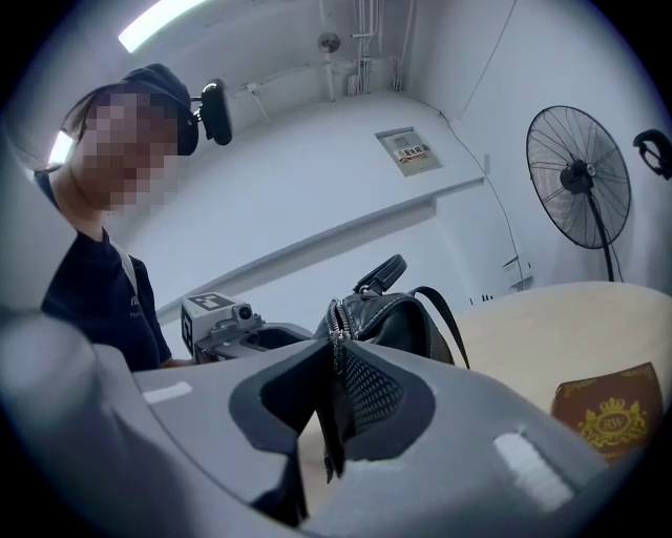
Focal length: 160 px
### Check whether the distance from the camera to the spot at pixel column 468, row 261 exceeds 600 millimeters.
Yes

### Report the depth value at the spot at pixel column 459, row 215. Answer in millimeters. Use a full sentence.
The depth of the spot at pixel column 459, row 215 is 1097 millimeters.

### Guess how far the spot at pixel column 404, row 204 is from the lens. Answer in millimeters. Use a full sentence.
From the viewpoint of this photo, the spot at pixel column 404, row 204 is 1120 millimeters away.

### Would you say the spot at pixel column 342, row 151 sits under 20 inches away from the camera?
No

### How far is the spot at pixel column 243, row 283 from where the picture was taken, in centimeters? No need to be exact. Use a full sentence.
Relative to the camera, the spot at pixel column 243, row 283 sits at a depth of 115 centimeters.

